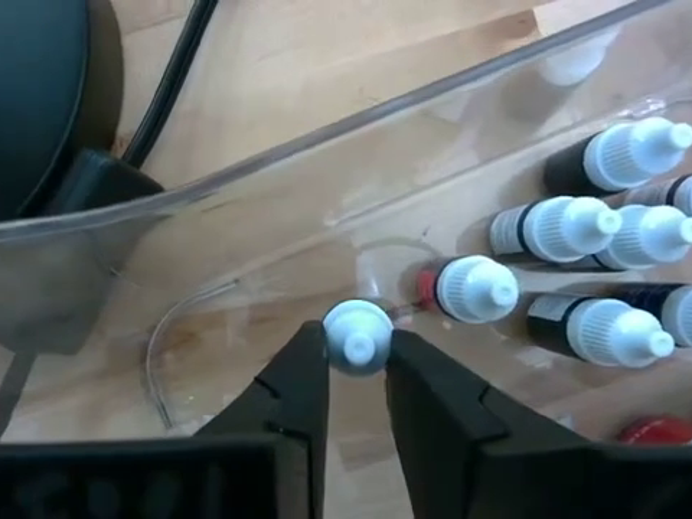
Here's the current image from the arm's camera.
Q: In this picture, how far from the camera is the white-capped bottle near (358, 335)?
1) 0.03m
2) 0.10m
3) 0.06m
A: 2
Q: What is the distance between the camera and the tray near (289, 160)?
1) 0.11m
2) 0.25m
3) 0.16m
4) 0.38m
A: 3
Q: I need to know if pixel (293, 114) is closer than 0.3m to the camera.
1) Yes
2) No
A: 1
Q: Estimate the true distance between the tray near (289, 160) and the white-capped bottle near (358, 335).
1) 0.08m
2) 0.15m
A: 1
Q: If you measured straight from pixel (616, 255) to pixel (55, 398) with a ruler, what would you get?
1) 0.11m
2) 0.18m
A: 2
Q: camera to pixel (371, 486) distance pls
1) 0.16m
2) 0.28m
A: 1
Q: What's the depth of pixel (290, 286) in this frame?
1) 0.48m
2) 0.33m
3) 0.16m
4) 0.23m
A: 3
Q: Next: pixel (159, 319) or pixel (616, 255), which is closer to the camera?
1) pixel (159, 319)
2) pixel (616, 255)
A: 2
